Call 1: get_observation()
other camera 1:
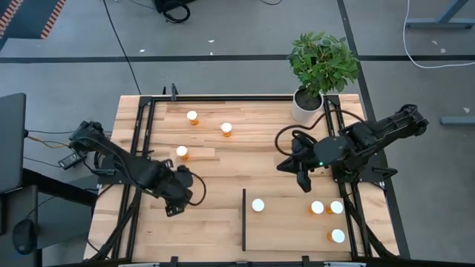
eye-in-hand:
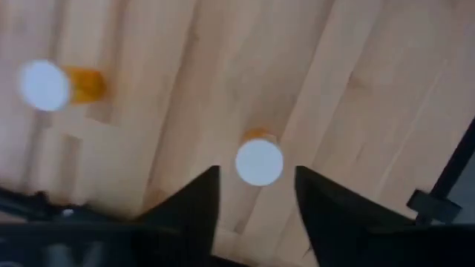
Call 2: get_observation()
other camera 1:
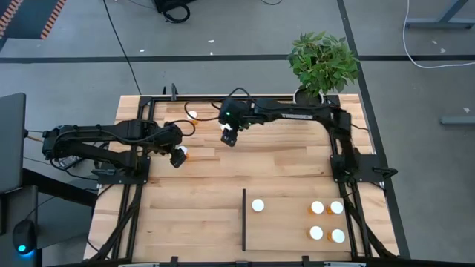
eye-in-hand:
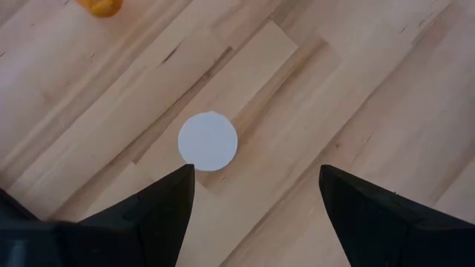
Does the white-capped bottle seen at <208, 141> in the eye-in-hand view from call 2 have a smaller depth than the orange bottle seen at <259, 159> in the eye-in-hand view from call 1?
Yes.
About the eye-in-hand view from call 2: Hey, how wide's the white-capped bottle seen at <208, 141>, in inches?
1.8 inches.
